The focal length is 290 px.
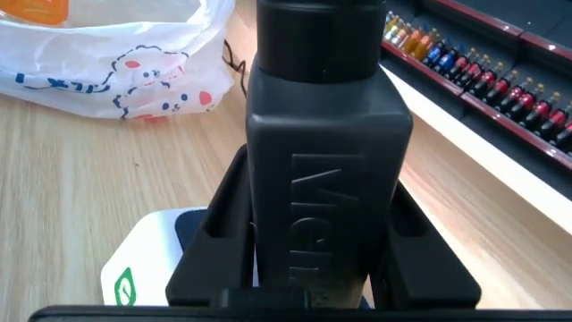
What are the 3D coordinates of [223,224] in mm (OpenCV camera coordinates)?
(-18, 18, 85)

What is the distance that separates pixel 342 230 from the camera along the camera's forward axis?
0.251 ft

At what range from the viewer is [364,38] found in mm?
62

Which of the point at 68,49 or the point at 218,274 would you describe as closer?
the point at 218,274

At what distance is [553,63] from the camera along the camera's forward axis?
1381 millimetres

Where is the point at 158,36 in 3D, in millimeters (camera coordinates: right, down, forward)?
(-101, -101, 232)

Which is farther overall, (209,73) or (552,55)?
(552,55)

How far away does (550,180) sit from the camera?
1410 mm

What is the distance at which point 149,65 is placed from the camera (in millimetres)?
251

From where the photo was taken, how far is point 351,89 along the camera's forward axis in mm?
66

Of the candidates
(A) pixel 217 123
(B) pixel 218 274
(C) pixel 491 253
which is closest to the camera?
(B) pixel 218 274

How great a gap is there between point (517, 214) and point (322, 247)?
0.29 meters

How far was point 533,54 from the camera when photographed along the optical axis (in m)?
1.43

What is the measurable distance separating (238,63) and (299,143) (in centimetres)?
59.3

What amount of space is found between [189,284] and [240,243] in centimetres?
1.6

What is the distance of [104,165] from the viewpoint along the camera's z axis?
22.0 centimetres

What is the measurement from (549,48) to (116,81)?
5.999 ft

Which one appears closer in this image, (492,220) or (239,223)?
(239,223)

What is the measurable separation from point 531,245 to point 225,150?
1.030 ft

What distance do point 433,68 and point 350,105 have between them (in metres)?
1.92

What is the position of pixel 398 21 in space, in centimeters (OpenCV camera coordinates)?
(75.2, -93.4, 192.5)

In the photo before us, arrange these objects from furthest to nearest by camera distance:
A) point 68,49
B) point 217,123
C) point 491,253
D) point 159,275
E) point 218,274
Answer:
point 217,123 > point 491,253 > point 68,49 > point 159,275 > point 218,274

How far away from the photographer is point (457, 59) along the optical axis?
163.0 centimetres
